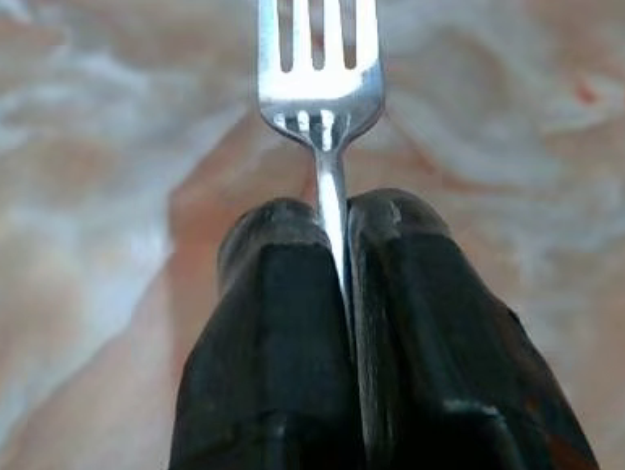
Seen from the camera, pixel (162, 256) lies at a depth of 18.3 centimeters.
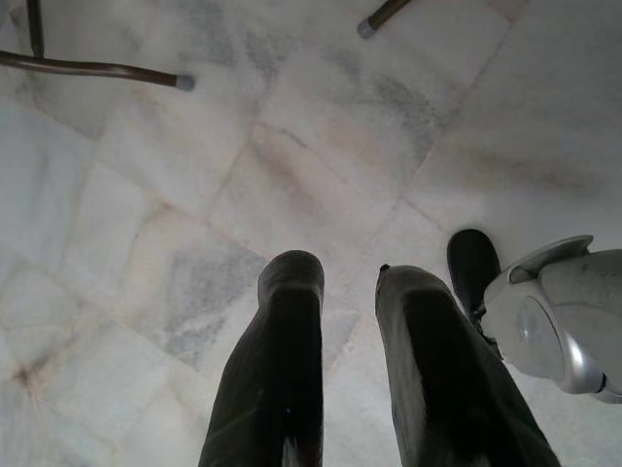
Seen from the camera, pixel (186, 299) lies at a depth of 73.6 centimeters.
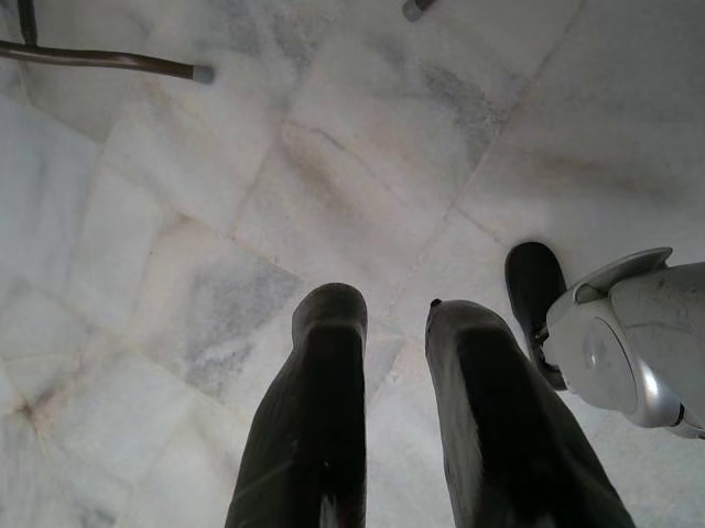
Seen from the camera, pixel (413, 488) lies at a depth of 67.0 centimeters.
